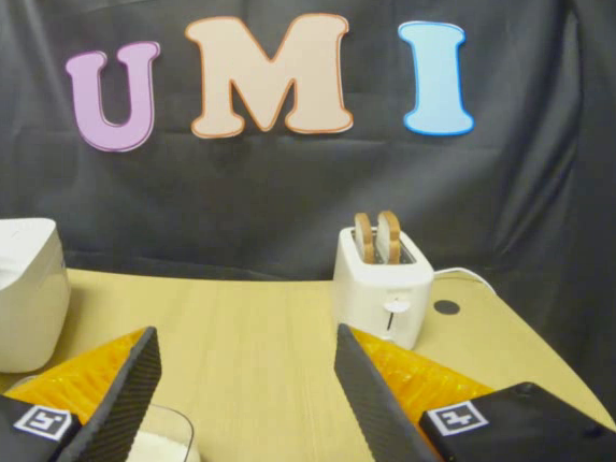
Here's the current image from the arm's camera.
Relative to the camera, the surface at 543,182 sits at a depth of 75.8cm.
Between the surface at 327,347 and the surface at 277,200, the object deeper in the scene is the surface at 277,200.
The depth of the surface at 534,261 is 82.9cm.
